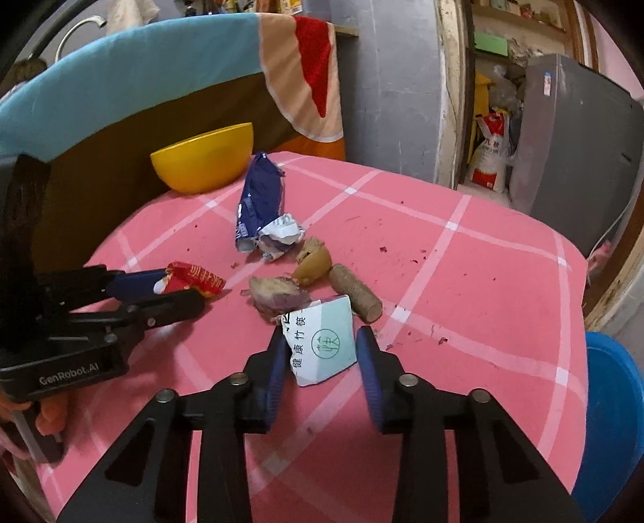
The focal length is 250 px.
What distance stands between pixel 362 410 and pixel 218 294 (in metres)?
0.117

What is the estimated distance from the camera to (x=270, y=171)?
0.221 metres

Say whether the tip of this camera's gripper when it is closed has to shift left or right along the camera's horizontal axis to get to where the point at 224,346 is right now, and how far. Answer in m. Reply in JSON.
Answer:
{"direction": "left", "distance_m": 0.055}

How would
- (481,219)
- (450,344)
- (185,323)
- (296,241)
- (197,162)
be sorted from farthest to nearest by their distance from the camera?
(197,162), (481,219), (296,241), (185,323), (450,344)

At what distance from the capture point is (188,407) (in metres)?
0.065

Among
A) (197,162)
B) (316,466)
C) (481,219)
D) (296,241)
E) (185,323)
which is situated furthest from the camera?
(197,162)

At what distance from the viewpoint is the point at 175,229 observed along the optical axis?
0.215 m

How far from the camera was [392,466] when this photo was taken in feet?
0.245

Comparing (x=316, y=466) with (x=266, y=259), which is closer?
(x=316, y=466)

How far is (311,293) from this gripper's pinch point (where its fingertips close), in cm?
3.3

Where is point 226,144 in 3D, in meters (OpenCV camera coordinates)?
(-0.102, -0.136, 0.234)

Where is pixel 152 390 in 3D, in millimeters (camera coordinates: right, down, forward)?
(-95, 70, 105)

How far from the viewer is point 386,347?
12.1cm

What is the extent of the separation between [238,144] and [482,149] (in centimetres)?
142.6

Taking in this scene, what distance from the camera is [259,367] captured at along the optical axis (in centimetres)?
8.8

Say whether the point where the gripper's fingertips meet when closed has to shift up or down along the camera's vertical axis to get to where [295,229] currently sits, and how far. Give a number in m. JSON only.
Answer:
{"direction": "up", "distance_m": 0.062}

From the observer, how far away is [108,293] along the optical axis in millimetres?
125

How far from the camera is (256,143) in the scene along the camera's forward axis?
1.264 ft

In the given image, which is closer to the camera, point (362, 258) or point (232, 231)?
point (362, 258)

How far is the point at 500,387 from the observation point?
86 millimetres

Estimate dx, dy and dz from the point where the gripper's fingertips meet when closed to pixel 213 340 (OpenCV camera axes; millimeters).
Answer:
(-63, 6, 2)

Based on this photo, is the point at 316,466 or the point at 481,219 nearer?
the point at 316,466

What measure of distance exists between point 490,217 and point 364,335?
179 mm

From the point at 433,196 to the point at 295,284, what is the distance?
0.563 feet

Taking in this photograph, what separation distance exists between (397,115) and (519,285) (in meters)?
0.561

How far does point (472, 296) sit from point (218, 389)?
14.6 centimetres

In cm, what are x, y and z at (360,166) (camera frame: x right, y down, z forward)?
(5.0, -12.4, 28.2)
